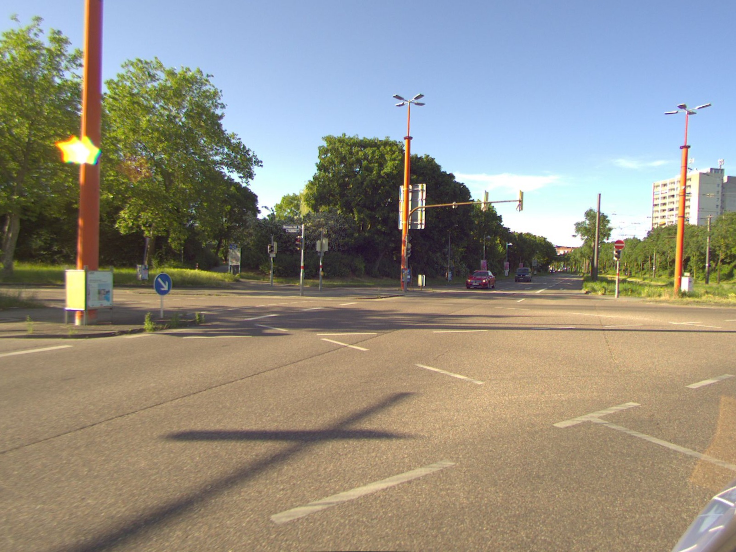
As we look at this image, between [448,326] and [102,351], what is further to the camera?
[448,326]

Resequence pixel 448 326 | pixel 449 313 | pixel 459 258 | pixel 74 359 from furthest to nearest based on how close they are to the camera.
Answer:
pixel 459 258 → pixel 449 313 → pixel 448 326 → pixel 74 359

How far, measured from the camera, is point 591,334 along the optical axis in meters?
10.7

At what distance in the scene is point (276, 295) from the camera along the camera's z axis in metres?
22.2

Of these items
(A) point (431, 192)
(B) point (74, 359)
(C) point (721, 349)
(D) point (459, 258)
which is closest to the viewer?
(B) point (74, 359)

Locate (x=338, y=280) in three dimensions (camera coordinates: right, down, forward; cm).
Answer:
(-243, 39, 3770)

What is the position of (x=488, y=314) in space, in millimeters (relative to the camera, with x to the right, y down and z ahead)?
(3976, 1214, 15188)

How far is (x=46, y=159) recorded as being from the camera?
24.5m

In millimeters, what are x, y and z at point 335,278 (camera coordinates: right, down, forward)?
(-2741, 182, 38694)

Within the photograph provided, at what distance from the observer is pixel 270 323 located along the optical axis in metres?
12.0

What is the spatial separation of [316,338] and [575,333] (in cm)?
613

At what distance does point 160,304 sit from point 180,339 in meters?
7.71

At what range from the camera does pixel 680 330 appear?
11826 millimetres

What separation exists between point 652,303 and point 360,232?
78.9 feet

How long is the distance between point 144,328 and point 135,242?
34662 mm

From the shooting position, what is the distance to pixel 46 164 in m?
24.2

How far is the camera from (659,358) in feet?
26.4

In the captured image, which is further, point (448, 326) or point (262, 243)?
point (262, 243)

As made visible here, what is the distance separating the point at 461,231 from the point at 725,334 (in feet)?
136

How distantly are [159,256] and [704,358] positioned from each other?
41734mm

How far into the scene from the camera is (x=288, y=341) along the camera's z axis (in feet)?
29.8

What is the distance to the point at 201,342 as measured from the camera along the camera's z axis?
883 cm

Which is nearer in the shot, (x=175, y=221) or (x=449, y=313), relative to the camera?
(x=449, y=313)
